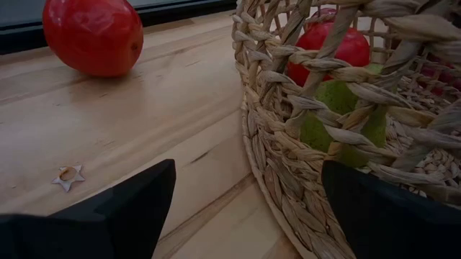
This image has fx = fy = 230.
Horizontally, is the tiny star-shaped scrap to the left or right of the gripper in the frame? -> Left
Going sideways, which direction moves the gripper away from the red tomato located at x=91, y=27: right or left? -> Right
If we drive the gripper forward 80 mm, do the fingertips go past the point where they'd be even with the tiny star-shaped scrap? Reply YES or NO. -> YES
